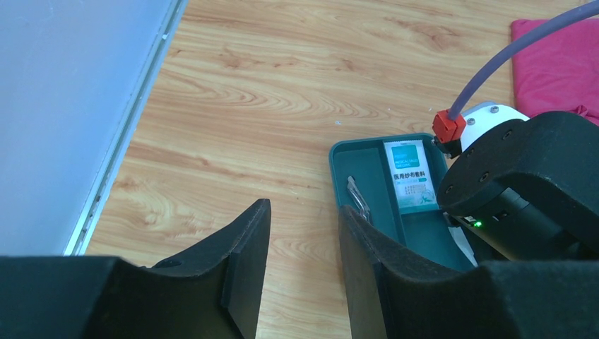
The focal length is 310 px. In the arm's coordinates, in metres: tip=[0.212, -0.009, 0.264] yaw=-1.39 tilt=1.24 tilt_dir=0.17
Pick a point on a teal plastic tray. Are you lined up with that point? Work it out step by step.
Teal plastic tray: at (419, 229)
Going straight down, the gripper lands at: (297, 259)
Error right in the picture ≈ 0.160 m
Error up in the picture ≈ 0.041 m
Picture right, in the arm's axes = (cos(yaw), sin(yaw)) = (cos(-1.39), sin(-1.39)) = (0.180, -0.984)
Picture up, in the arm's axes = (-sin(yaw), cos(yaw)) = (0.984, 0.180)
Move = error right × picture right + error up × picture up = 0.160 × (0.180, -0.984) + 0.041 × (0.984, 0.180) = (0.069, -0.150) m
Goal = tip + move = (0.212, -0.009) + (0.069, -0.150) = (0.281, -0.159) m
Length of the move = √(0.069² + (-0.150)²) = 0.165 m
Lined up (within 0.02 m)? 0.165 ≥ 0.02, so no
